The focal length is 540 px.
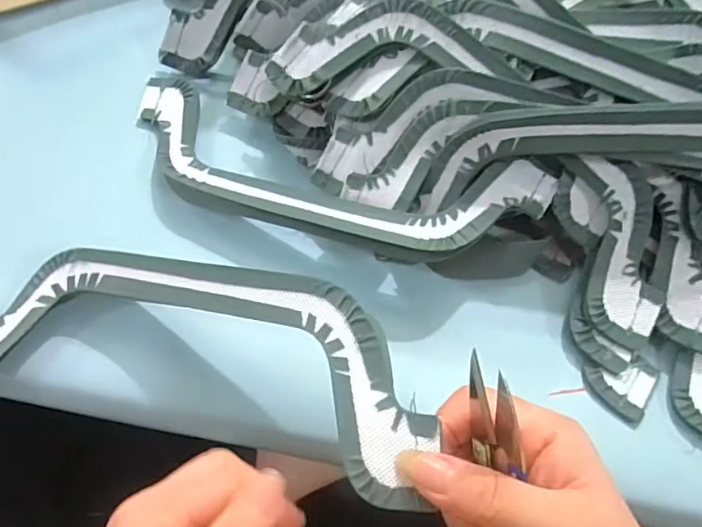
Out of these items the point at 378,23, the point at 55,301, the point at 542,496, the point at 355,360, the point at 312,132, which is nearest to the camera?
the point at 542,496

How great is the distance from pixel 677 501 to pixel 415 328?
0.554 feet

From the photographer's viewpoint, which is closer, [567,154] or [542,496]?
[542,496]

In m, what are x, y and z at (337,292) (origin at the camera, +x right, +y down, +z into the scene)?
(-0.006, 0.013, 0.234)

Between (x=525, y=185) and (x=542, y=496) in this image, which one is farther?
(x=525, y=185)

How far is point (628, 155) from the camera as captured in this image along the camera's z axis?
0.318m

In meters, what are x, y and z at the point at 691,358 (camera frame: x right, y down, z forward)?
(0.192, 0.054, 0.319)

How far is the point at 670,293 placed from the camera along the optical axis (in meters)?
0.323

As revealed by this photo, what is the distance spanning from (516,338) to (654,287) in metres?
0.081

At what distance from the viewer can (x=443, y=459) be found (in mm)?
210

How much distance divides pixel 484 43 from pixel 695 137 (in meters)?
0.124

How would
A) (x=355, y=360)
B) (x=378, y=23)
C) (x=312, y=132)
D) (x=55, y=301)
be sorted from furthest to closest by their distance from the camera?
(x=312, y=132)
(x=378, y=23)
(x=55, y=301)
(x=355, y=360)

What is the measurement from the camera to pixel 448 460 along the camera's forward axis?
21.0cm

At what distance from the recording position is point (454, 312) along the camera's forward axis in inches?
12.96

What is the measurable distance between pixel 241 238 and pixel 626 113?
8.97 inches

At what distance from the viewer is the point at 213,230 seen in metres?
0.337

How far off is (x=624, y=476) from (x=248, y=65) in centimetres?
33.5

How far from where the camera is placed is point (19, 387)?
0.278m

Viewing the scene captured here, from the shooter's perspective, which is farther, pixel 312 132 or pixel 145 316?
pixel 312 132

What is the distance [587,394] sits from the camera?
0.312 metres

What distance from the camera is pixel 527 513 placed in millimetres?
191

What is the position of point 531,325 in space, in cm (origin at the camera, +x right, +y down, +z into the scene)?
(10.7, 3.7, 33.0)

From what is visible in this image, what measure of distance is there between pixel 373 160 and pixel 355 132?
20mm
